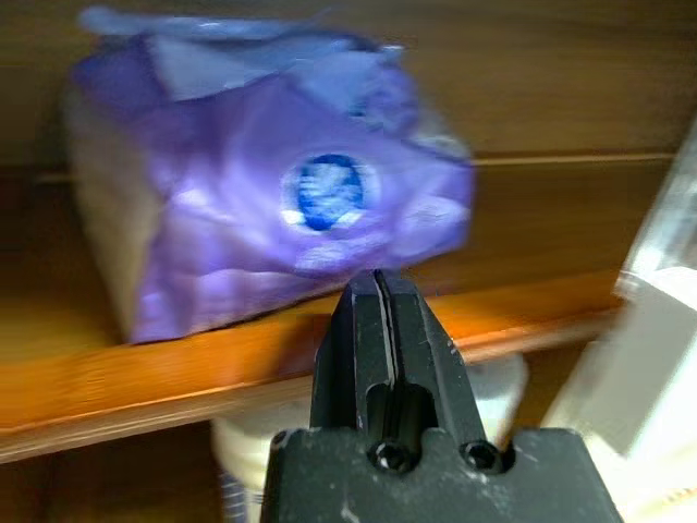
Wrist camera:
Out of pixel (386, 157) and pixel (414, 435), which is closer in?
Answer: Pixel (414, 435).
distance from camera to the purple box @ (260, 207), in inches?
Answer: Approx. 4.6 in.
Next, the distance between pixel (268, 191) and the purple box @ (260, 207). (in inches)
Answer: Approx. 0.2 in.
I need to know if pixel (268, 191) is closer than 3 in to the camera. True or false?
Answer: False.
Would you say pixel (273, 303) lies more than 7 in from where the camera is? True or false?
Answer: False.
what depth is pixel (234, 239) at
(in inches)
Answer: Approx. 4.5 in.
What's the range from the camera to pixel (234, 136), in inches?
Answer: Approx. 4.5 in.
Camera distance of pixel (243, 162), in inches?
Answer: Approx. 4.5 in.
